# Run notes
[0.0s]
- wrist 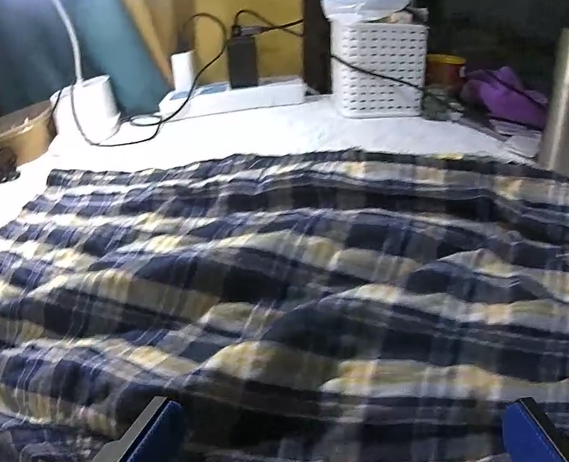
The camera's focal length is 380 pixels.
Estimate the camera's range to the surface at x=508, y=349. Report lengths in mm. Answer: 128 mm
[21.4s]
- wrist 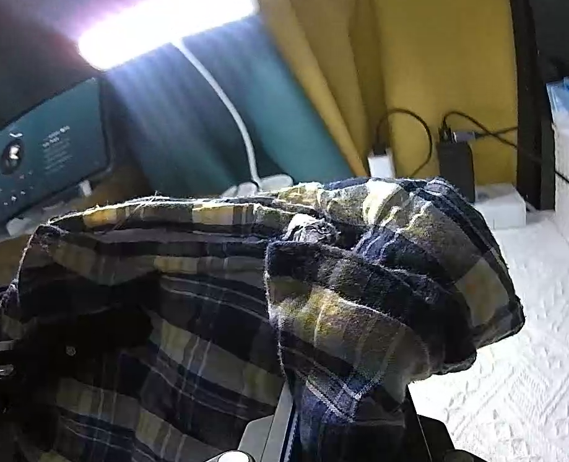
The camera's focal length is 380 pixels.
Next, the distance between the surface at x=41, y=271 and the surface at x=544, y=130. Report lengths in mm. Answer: 446 mm
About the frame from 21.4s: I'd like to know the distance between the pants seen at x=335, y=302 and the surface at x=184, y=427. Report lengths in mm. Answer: 96 mm
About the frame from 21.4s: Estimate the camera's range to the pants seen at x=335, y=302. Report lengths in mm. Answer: 88 mm
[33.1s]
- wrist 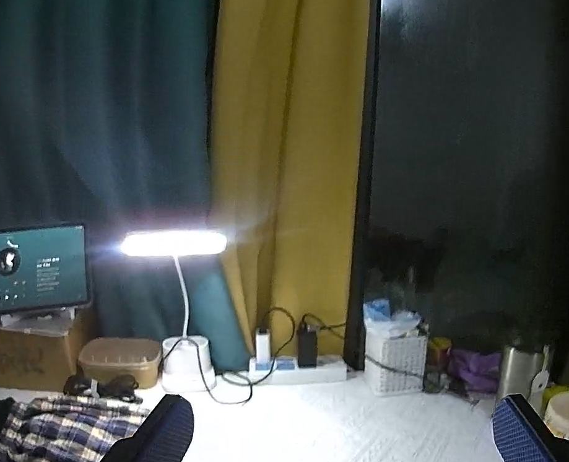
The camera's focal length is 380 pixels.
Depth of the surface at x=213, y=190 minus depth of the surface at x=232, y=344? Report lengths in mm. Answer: -106 mm
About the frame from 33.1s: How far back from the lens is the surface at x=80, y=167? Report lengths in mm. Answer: 683 mm
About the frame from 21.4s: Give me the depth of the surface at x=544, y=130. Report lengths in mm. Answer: 334 mm
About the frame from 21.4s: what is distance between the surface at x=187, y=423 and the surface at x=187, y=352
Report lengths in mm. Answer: 29 mm
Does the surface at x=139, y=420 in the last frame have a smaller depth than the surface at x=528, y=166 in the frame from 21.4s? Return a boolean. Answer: False
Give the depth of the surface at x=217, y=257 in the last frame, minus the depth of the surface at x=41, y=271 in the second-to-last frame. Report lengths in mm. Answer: 497 mm
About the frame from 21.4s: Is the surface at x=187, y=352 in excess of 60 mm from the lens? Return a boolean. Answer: True
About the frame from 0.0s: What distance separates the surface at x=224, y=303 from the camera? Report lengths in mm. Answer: 186 mm
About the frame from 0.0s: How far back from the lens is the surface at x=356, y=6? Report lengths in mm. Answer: 355 mm
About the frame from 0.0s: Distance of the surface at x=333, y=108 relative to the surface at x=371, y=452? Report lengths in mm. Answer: 416 mm
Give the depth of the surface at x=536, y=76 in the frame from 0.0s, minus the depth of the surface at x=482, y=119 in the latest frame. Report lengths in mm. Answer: -277 mm
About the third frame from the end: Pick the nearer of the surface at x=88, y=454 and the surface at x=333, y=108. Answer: The surface at x=88, y=454
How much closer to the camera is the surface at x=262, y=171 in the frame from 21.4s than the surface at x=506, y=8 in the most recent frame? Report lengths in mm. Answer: 236 mm
